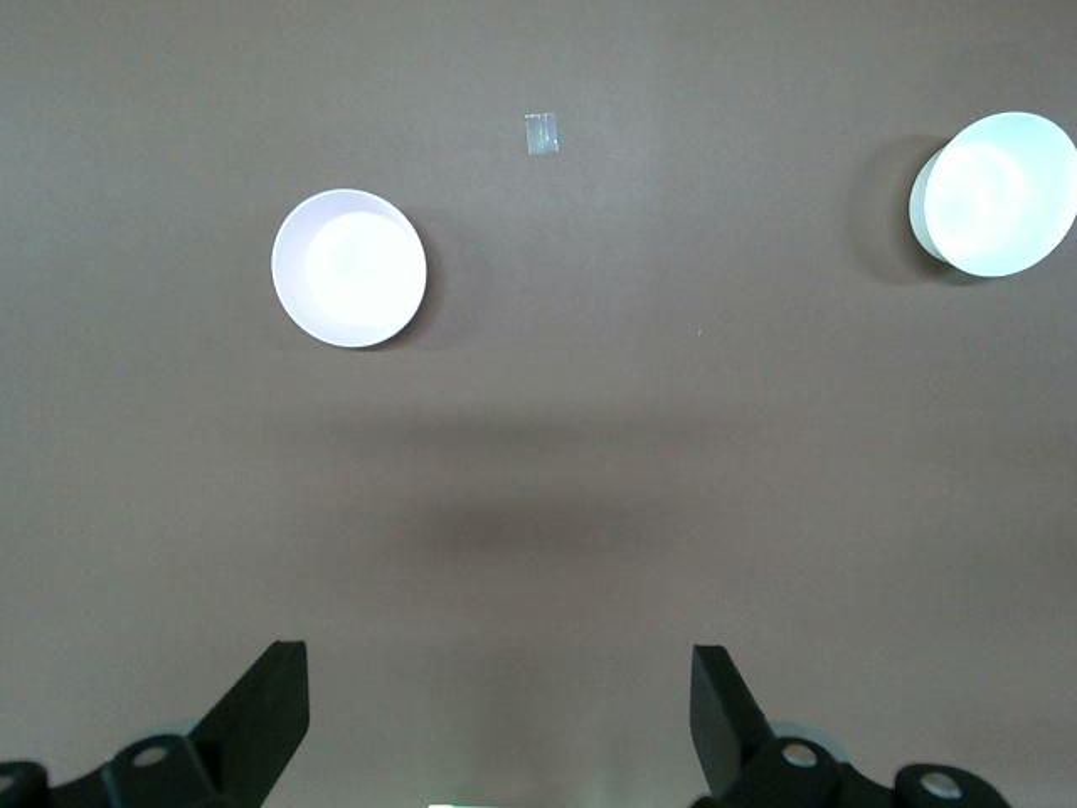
For the white bowl @ [349, 260], the width is 119 mm.
The scene depth at the white bowl @ [349, 260] is 541 mm.
